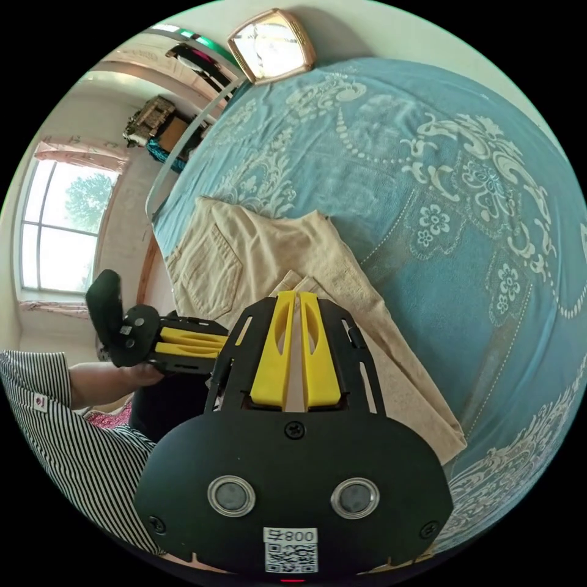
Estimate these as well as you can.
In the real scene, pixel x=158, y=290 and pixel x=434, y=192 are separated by 3257 mm, point to point.
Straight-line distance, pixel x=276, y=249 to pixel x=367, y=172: 175 mm.
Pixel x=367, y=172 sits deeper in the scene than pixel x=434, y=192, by 47 mm.
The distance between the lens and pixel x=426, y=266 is 155 mm.
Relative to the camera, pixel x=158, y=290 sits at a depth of 2304 mm.
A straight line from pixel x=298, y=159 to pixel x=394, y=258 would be 256 mm long.
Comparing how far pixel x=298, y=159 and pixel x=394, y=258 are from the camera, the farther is pixel x=298, y=159.
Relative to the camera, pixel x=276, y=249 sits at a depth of 237 mm.
